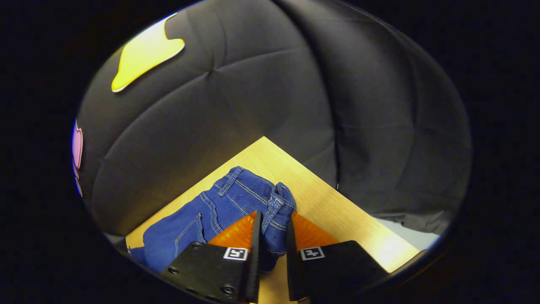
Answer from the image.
### i need the depth for the spot at pixel column 264, row 86
Answer in millimetres. Roughly is fine. Answer in a sentence.
The depth is 260 mm.

### Tell me how far into the scene the spot at pixel column 363, row 74 sits, measured from the camera. Answer in millimetres. Roughly is fine. Tell me briefly.
About 231 mm from the camera.

### Of the spot at pixel column 268, row 93 and the spot at pixel column 175, row 105, is the latter farther from the camera? Write 1 for yes and 0 for no.
0

### Quick one: depth of the spot at pixel column 255, row 133 in millimetres? Roughly is fine. Answer in a sentence.
It's about 329 mm away.

